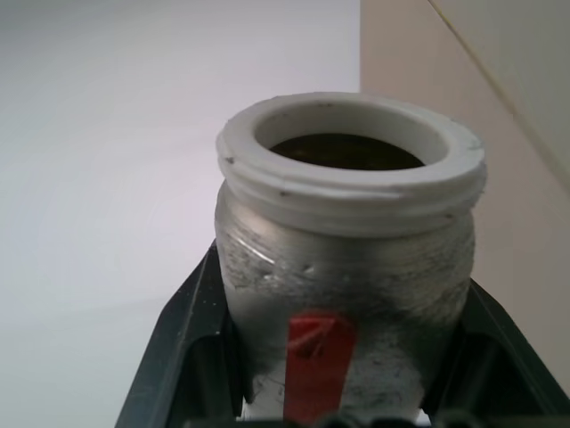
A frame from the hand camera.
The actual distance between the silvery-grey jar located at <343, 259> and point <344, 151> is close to 0.025 m.
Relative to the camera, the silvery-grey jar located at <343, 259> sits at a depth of 0.053 m.
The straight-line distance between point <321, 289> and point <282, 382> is 0.021 m.
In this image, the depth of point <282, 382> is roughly 0.062 m.
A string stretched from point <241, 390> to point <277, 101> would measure 0.057 m.
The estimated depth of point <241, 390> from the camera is 0.070 m.
